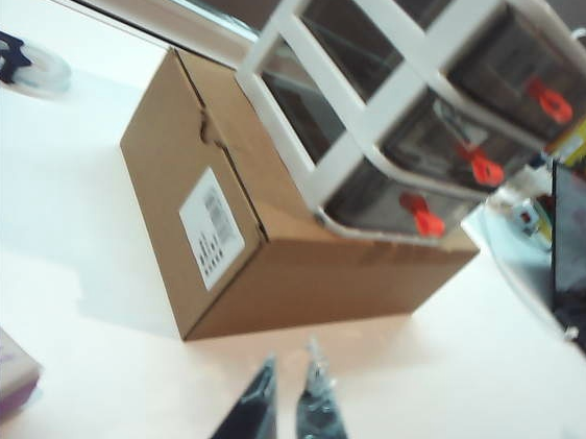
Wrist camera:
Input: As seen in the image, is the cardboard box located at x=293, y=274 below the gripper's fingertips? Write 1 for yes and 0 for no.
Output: 0
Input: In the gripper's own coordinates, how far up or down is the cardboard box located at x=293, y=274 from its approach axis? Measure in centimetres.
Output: 9.6 centimetres down
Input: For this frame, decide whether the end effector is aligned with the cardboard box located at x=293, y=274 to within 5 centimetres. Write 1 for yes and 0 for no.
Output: 0
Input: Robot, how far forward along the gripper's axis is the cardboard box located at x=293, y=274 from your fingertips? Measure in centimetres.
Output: 15.1 centimetres
